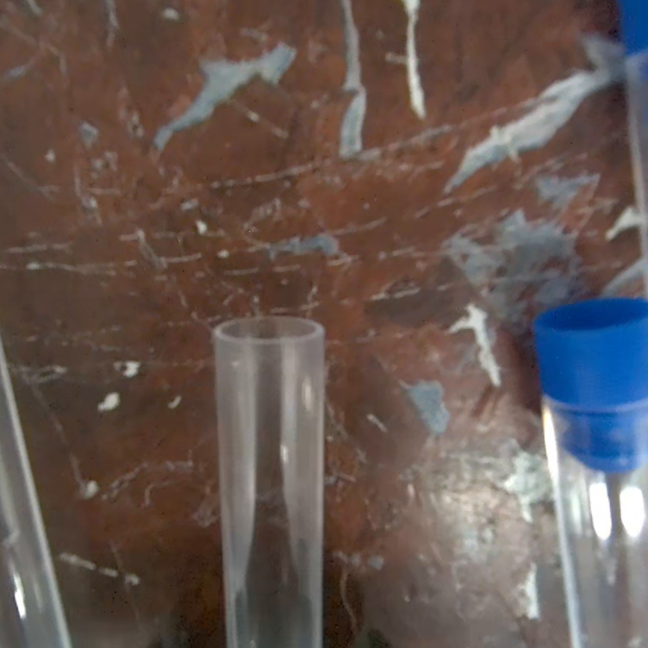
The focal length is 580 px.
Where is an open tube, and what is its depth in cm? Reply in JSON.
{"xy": [270, 494], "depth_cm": 9.2}
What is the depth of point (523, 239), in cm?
8.3
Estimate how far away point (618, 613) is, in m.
0.10
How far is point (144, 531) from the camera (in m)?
0.10
